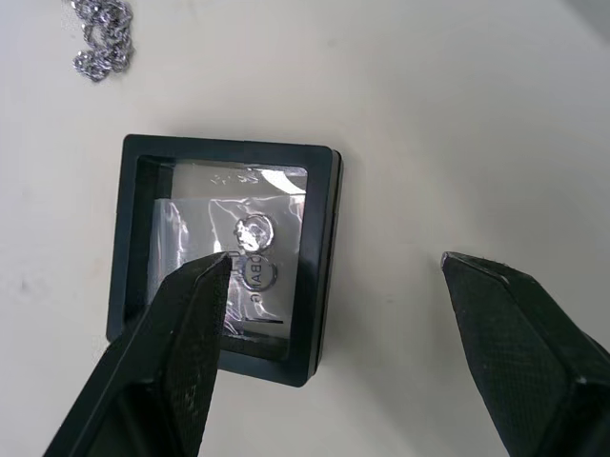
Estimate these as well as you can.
Q1. please estimate depth for point (x=396, y=178)
A1. 0.120 meters

Q2. Say which is nearer to the lens: the black display case at (x=322, y=257) or point (x=152, y=268).
A2. the black display case at (x=322, y=257)

Q3. Is the distance from the camera to point (x=143, y=192) smaller than the distance from the camera to point (x=518, y=349)?
A3. no

Q4. What's the camera depth reading for point (x=298, y=327)?
A4. 0.110 meters

Q5. Of point (x=507, y=441) and point (x=386, y=260), which lies nearer to the camera?
A5. point (x=507, y=441)

Q6. How long would a straight line from point (x=518, y=349) to the black display case at (x=322, y=257) be?
A6. 0.058 meters

